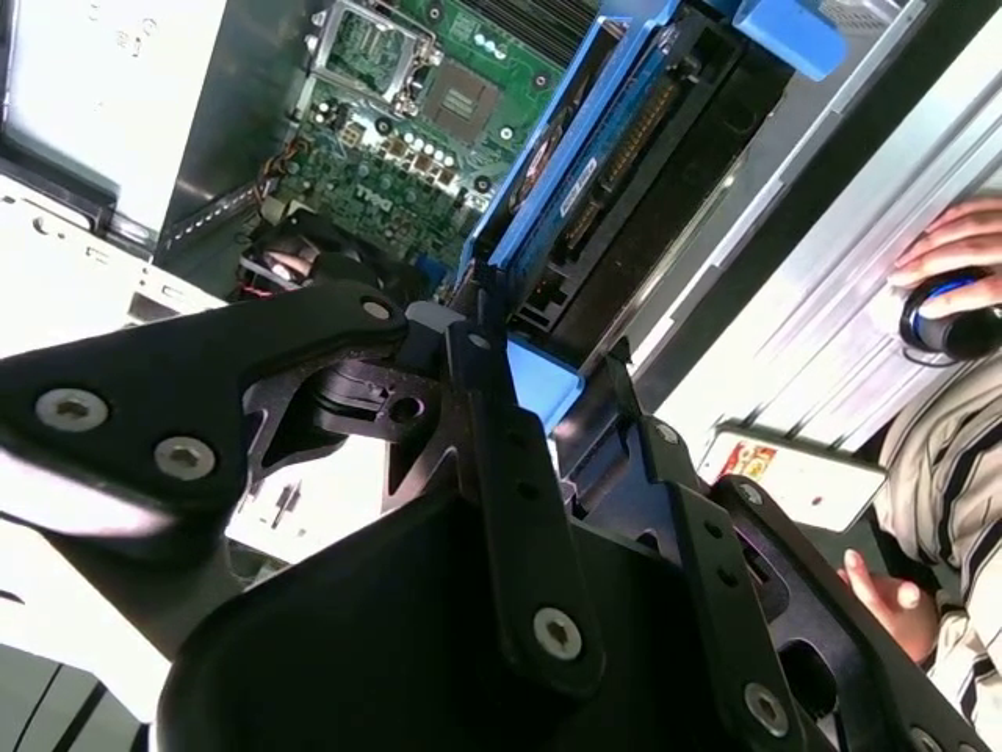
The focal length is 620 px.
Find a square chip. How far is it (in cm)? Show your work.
Pixel: (461, 101)
Endpoints: (431, 88), (488, 117)
Size in pixels = √((488 - 431)² + (117 - 88)²) = 64 px
Physical size ≈ 4.0 cm
Depth = focal length · physical size / size in pixels = 620 · 4.0 / 64 = 38.8 cm
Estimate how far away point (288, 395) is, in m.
0.093
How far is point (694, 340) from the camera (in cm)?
29.6
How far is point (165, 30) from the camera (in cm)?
25.6
